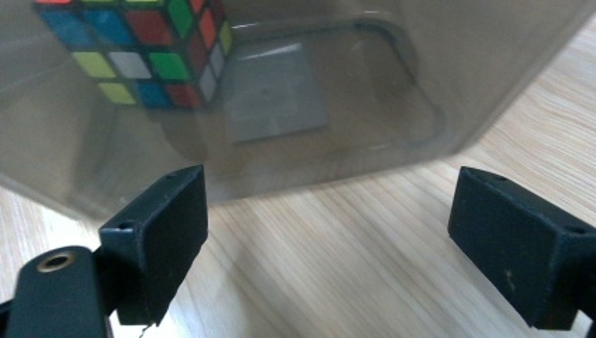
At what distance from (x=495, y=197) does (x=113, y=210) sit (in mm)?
125

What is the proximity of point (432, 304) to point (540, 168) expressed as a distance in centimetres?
8.4

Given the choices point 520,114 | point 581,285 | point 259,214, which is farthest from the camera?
point 520,114

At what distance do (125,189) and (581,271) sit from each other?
12.3cm

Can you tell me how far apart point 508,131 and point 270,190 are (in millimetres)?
119

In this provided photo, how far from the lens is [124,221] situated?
6.2 centimetres

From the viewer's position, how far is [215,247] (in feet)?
0.399

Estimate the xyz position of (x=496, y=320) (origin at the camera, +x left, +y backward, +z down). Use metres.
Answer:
(-0.068, -0.103, 0.051)

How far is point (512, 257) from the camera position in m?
0.071

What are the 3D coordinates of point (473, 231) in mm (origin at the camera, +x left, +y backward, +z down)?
(-48, -83, 17)

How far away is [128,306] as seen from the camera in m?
0.064

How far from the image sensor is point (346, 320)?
10.5 centimetres

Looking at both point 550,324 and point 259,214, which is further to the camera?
point 259,214

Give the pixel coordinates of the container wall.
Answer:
[366, 78]

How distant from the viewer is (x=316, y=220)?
12.7cm

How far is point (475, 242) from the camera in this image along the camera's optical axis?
0.082 m

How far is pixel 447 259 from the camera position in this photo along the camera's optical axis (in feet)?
0.377

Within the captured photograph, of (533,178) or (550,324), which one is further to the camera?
(533,178)
